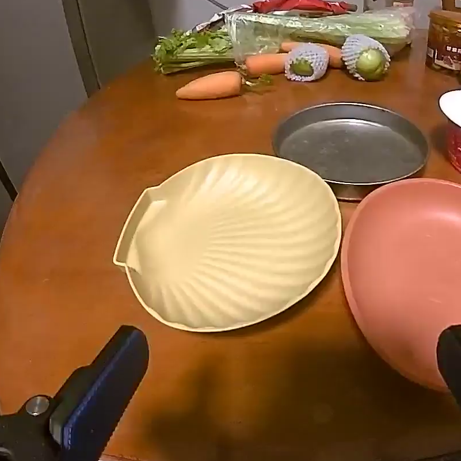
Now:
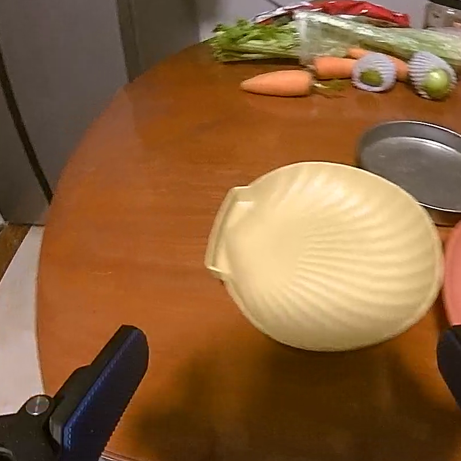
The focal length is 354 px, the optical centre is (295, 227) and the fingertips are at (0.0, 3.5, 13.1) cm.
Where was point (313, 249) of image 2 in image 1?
[221, 238]
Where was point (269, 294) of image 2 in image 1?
[174, 284]
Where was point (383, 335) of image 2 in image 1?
[270, 312]
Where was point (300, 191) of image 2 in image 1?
[212, 185]
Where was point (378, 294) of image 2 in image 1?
[279, 275]
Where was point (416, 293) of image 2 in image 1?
[317, 270]
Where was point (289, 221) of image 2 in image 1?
[200, 214]
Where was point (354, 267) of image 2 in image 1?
[258, 252]
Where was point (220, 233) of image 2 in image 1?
[133, 232]
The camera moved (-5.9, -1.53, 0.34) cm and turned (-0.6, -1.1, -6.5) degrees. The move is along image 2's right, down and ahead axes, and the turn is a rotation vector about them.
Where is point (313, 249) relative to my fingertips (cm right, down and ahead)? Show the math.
Match in image 1: (221, 238)
Lens distortion: small
Corrected for the turn = (221, 238) rotated by (0.6, 1.1, 6.5) degrees = (228, 226)
Disparity in x = 228 - 313 = -85 px
Pixels from centre = 228 - 295 = -67 px
Depth = (focal length · move right - pixels from centre · move ahead) / disparity = (354 · (-5.9) - (-67) · 0.34) / (-85) = (-2088.6 - (-22.78)) / (-85) = -2065.82 / (-85) = 24.3 cm
Right of the camera = (x - centre x) · depth / focal length = (313 - 295) · 24.3 / 354 = 1.2 cm
Down from the camera = (y - centre y) · depth / focal length = (249 - 227) · 24.3 / 354 = 1.5 cm
From the fingertips = (right, down, depth) - fingertips = (1.2, 1.5, 24.3) - (0.0, 3.5, 13.1) = (1.2, -2.0, 11.2) cm
If I closed now, would that point be between the fingertips? no
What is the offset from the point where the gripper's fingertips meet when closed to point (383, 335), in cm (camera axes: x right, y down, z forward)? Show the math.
Match in image 1: (270, 312)
Lens distortion: small
Corrected for the turn = (270, 312) rotated by (0.6, 1.1, 6.5) degrees = (268, 305)
Disparity in x = 268 - 383 = -115 px
Pixels from centre = 268 - 295 = -27 px
Depth = (focal length · move right - pixels from centre · move ahead) / disparity = (354 · (-5.9) - (-27) · 0.34) / (-115) = (-2088.6 - (-9.18)) / (-115) = -2079.42 / (-115) = 18.1 cm
Right of the camera ≈ 4.7 cm
Down from the camera ≈ 5.8 cm
From the fingertips = (right, down, depth) - fingertips = (4.7, 5.8, 18.1) - (0.0, 3.5, 13.1) = (4.7, 2.3, 5.0) cm
If I closed now, would that point be between the fingertips? no
